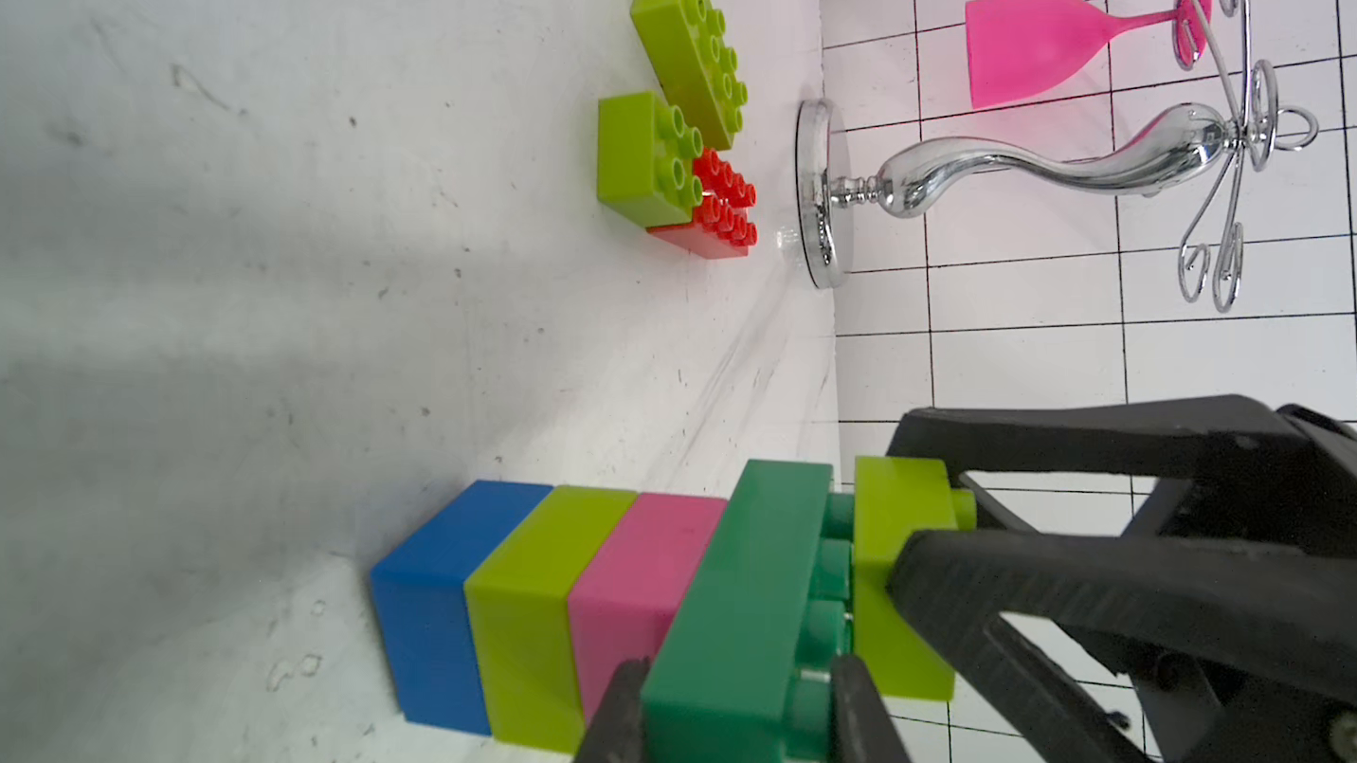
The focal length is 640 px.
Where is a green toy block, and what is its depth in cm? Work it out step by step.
Location: (676, 18)
Edges: (652, 66), (725, 43)
Apparent span = √((725 − 652)² + (66 − 43)²) = 77 px
Actual span ≈ 2.9 cm
Depth = focal length × actual span ÷ apparent span = 640 × 2.9 ÷ 77 = 24.1 cm
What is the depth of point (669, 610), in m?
0.101
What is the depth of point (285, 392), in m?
0.098
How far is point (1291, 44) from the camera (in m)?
0.537
